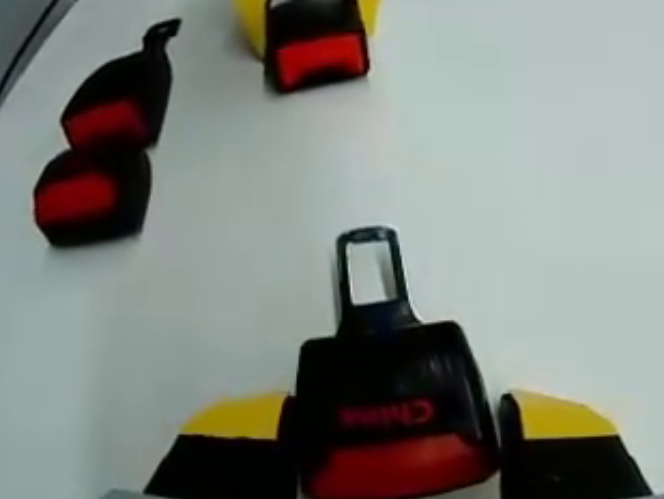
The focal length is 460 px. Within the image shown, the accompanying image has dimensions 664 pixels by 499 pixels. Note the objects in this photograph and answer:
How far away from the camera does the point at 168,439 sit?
13.9 cm

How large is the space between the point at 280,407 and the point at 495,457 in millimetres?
53

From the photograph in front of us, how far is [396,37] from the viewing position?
0.265 metres

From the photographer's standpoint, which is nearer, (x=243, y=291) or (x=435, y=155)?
(x=243, y=291)

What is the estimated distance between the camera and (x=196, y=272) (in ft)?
0.584

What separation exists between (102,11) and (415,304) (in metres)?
0.438

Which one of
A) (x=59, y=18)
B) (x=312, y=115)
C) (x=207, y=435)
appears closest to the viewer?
(x=207, y=435)

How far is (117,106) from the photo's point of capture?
0.194 m

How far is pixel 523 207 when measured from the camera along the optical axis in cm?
17.6

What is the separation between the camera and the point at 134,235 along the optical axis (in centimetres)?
19.3

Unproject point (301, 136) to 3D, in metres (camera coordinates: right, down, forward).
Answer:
(-0.015, -0.055, 0.218)

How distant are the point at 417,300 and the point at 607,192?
101 millimetres

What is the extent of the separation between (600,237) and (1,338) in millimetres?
267

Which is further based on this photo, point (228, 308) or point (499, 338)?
point (228, 308)

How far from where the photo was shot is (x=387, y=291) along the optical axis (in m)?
0.155

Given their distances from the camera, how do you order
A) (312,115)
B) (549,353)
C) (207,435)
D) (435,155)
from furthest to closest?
(312,115) > (435,155) > (549,353) > (207,435)

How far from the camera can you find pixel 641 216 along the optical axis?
0.538 ft

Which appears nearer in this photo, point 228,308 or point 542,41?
point 228,308

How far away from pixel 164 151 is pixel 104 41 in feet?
0.650

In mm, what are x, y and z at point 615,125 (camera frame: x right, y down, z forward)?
(147, -62, 197)

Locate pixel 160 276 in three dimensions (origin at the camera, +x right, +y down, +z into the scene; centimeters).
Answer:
(-7.1, 1.2, 17.8)

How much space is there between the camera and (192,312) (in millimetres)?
167
